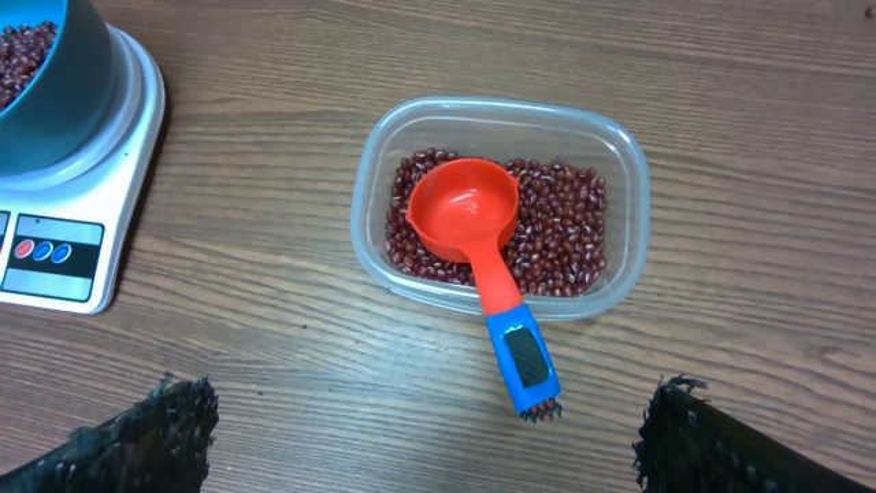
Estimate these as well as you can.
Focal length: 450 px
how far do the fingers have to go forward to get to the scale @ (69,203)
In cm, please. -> roughly 22.4 centimeters
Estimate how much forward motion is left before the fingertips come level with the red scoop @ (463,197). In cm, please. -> roughly 19.8 centimeters
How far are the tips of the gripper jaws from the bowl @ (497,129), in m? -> roughly 0.206 meters
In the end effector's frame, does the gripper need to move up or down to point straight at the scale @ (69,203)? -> down
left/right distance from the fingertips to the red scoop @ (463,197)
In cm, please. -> 1.7 centimeters right
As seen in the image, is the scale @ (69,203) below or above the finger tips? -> above
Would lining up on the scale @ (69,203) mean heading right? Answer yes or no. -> no
